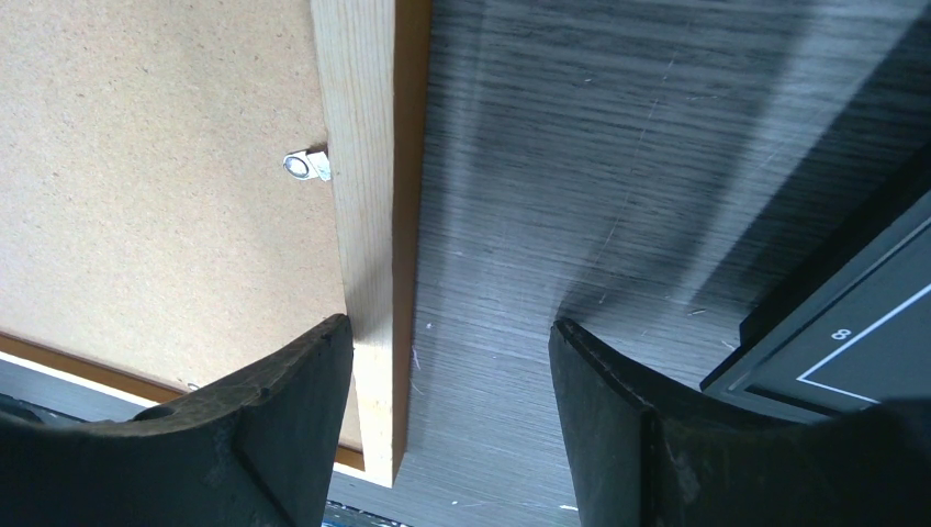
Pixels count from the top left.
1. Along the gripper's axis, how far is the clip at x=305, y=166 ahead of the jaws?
12 mm
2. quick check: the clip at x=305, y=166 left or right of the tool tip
Left
